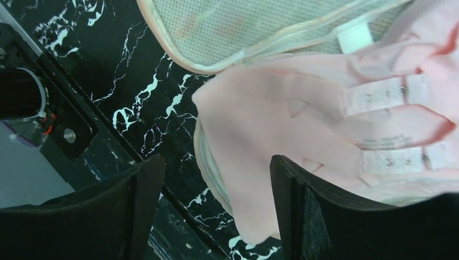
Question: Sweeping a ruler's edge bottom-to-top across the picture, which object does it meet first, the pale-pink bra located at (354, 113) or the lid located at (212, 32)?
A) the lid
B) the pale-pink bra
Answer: B

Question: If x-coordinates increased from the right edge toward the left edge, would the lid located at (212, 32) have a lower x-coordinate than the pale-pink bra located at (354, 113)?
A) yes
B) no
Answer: B

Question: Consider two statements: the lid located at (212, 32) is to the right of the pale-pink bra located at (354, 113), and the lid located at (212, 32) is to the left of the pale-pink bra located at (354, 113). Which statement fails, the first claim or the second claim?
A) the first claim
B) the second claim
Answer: A

